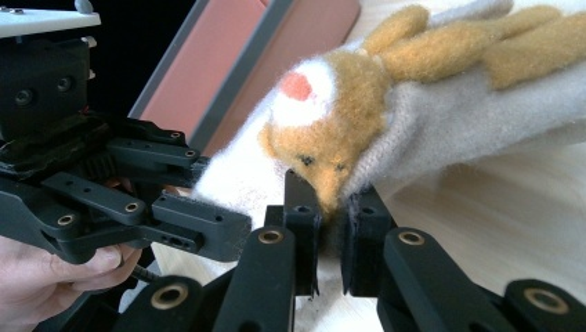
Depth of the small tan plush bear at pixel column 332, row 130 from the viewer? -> roughly 8.6 cm
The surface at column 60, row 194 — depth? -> roughly 12.5 cm
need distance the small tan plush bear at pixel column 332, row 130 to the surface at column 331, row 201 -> roughly 2.1 cm
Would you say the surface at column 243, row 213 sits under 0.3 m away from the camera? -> yes
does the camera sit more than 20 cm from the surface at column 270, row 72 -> yes
